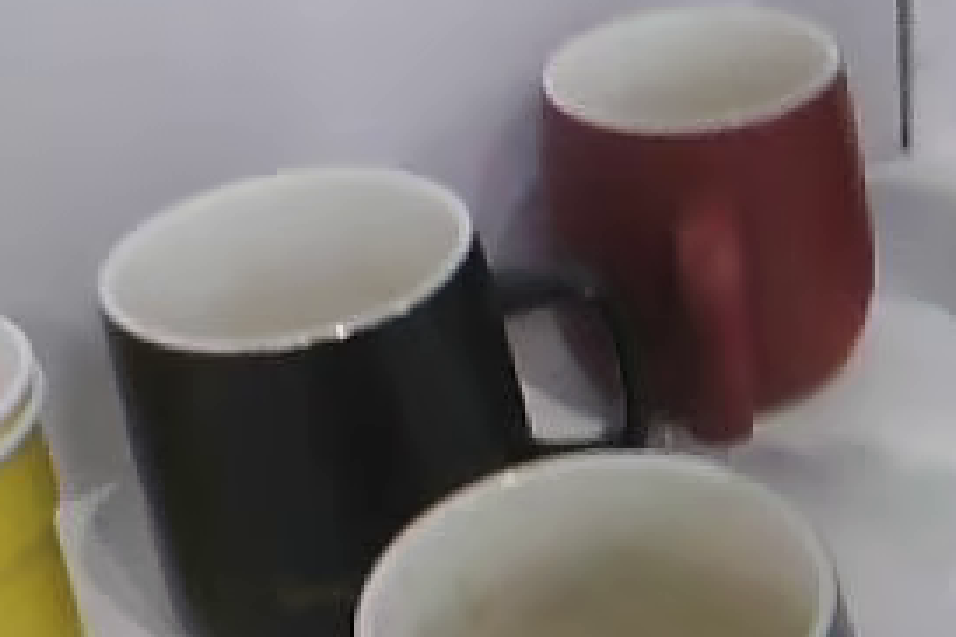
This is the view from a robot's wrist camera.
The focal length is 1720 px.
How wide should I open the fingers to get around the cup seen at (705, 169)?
I'd say 0.080m.
